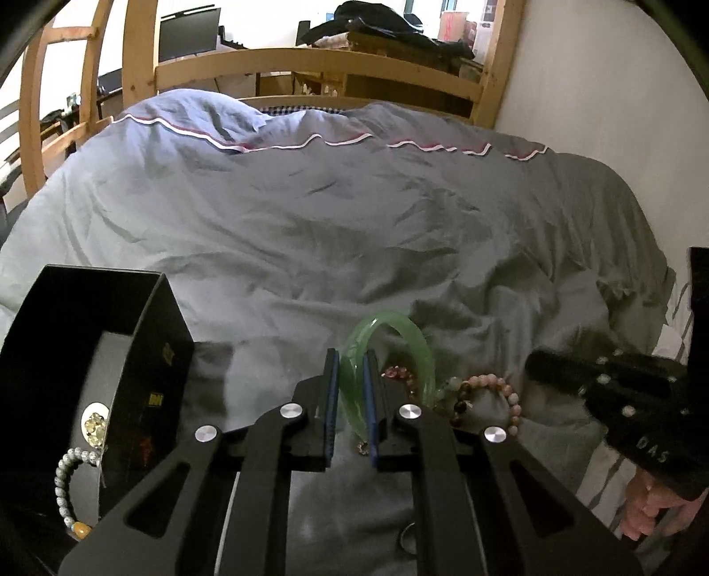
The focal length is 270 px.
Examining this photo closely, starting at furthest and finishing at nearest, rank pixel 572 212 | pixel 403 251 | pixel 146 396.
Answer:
pixel 572 212, pixel 403 251, pixel 146 396

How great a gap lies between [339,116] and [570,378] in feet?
1.792

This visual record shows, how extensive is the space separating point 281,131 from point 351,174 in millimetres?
187

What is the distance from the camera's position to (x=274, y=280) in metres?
0.196

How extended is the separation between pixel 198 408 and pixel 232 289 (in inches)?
3.45

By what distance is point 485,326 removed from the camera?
0.633 ft

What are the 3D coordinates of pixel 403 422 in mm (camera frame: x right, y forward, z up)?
(15, 73, -37)

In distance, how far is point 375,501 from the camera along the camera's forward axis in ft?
0.363

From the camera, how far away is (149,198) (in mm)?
206

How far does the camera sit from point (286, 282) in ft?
0.647

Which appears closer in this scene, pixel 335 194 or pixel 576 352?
pixel 576 352

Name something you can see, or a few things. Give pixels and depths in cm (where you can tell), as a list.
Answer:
- pale bead bracelet [60, 480]
- black box [146, 355]: 9.7 cm
- smaller reddish beads [399, 375]
- green bangle [390, 350]
- pink bead bracelet [496, 399]
- grey duvet [355, 222]: 24.4 cm

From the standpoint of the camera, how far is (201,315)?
0.167 m

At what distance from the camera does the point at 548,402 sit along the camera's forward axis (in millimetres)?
151

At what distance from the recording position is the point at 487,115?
2.441 feet

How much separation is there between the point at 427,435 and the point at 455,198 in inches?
11.06

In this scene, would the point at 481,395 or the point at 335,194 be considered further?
the point at 335,194

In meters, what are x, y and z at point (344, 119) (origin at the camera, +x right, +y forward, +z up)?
(-0.014, 0.434, 0.324)
